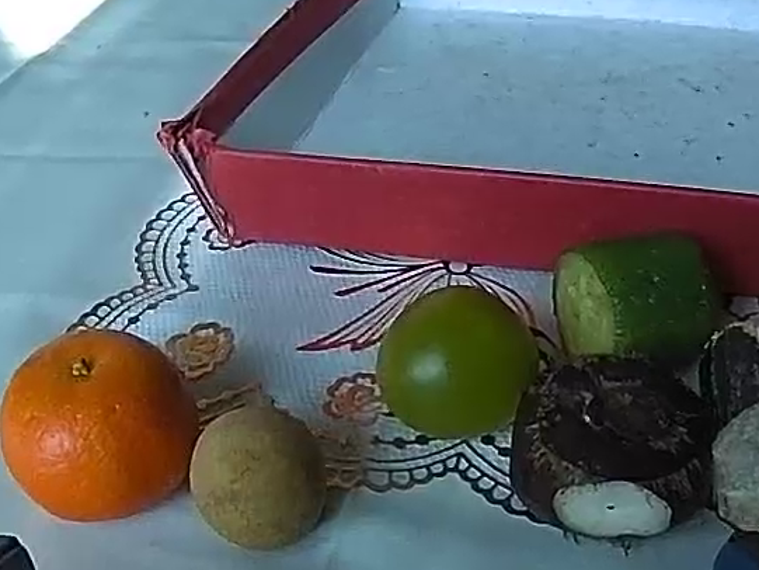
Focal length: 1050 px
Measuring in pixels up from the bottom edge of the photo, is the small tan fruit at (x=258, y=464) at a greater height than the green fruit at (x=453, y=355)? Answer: no
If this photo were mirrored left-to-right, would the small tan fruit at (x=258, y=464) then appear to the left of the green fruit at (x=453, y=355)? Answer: no
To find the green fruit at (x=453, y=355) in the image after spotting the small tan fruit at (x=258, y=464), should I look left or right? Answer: right
